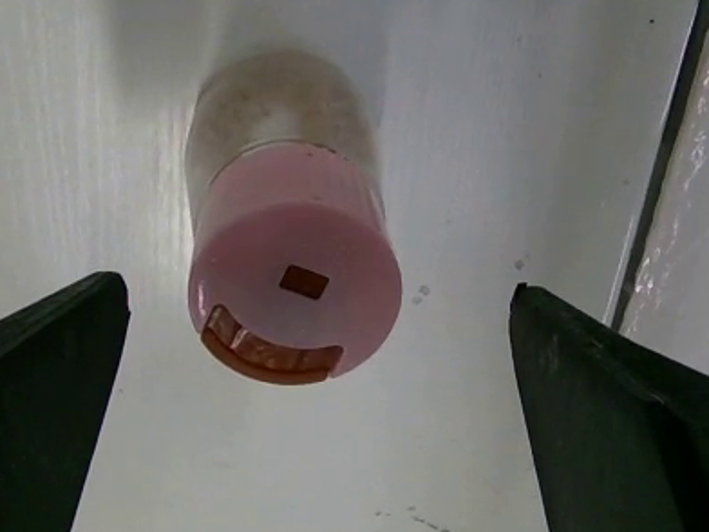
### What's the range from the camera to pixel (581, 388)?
10.6 centimeters.

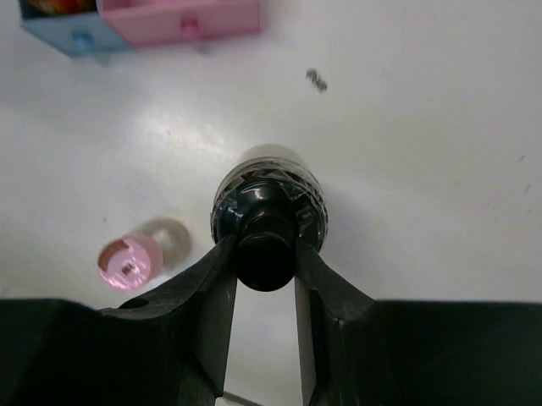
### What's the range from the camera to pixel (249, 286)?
13.3 centimeters.

